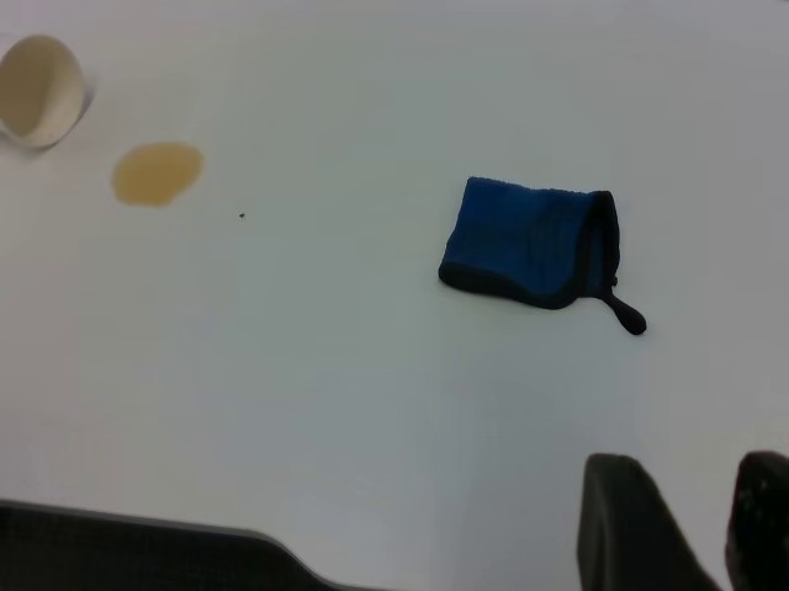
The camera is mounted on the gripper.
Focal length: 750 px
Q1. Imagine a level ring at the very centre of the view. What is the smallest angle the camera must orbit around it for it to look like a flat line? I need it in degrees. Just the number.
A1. 57

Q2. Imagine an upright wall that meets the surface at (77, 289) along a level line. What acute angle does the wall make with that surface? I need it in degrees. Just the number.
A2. 90

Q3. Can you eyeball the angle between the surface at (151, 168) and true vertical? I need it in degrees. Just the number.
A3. 90

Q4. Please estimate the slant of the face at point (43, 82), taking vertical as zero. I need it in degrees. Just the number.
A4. 8

